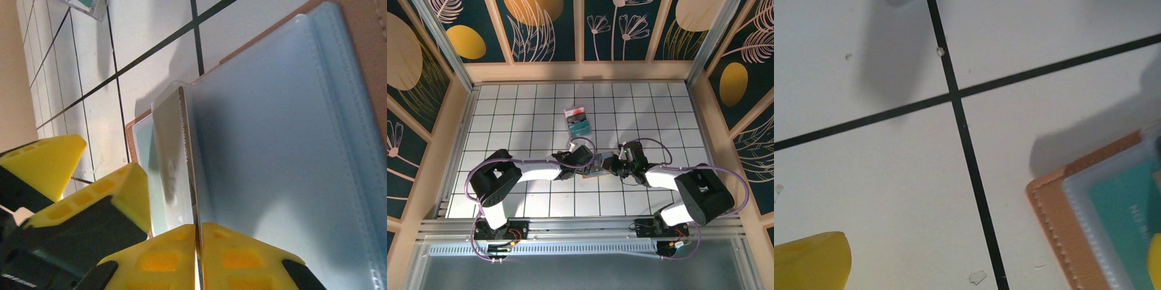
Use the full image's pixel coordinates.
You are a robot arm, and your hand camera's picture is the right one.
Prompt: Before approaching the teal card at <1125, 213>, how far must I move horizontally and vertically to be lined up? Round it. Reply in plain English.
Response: In the plane at right angles to the fingers, the tool must move to align with the teal card at <1125, 213> by 4 centimeters right and 1 centimeter up.

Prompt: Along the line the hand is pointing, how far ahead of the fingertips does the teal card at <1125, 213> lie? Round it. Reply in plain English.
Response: The along-axis distance from the fingertips to the teal card at <1125, 213> works out to 1 centimeter.

